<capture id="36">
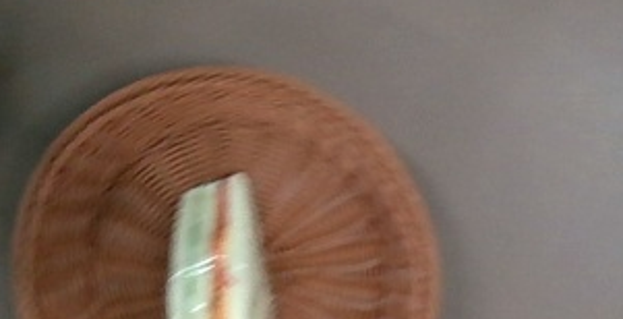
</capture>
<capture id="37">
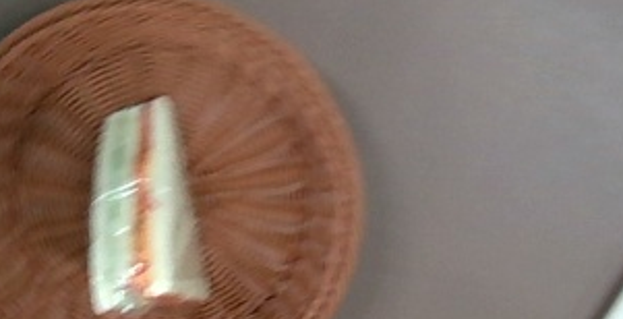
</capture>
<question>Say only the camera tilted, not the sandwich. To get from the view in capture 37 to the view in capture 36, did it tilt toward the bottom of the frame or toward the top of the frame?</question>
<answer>toward the top of the frame</answer>
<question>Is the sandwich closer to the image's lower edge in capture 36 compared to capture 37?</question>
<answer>yes</answer>
